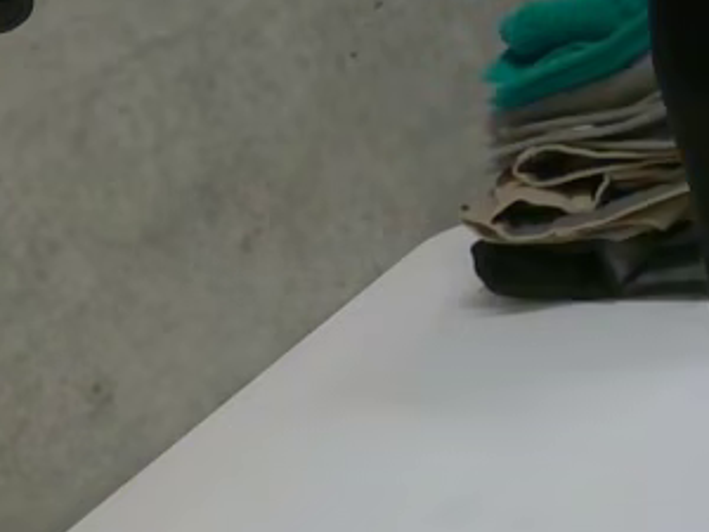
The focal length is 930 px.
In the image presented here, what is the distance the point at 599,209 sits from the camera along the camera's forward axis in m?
0.62

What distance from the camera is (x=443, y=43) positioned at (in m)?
1.07

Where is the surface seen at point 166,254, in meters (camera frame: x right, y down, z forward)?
(-0.162, -0.010, 0.789)

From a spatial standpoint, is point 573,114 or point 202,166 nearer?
point 573,114

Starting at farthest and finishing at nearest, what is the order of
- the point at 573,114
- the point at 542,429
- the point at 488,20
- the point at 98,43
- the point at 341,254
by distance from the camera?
the point at 488,20
the point at 341,254
the point at 98,43
the point at 573,114
the point at 542,429

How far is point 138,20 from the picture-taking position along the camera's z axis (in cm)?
79.8

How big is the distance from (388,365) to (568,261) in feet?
0.52

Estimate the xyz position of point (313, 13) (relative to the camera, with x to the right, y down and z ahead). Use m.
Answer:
(-0.043, -0.254, 0.941)

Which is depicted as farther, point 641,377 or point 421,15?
point 421,15

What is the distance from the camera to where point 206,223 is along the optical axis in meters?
0.82

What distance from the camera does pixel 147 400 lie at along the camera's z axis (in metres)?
0.76

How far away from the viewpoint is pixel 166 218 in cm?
79.3

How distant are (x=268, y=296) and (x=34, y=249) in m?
0.23

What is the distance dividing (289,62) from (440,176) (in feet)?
0.75

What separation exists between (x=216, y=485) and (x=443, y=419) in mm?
175

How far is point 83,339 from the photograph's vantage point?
726mm

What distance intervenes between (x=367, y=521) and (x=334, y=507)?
37 millimetres

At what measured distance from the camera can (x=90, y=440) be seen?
71.9 cm

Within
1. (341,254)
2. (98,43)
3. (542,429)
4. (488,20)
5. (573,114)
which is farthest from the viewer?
(488,20)

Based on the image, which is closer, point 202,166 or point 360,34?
point 202,166

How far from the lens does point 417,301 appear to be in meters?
0.82

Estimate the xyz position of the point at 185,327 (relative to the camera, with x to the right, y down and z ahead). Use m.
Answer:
(-0.147, 0.053, 0.793)

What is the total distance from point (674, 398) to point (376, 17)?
623 mm
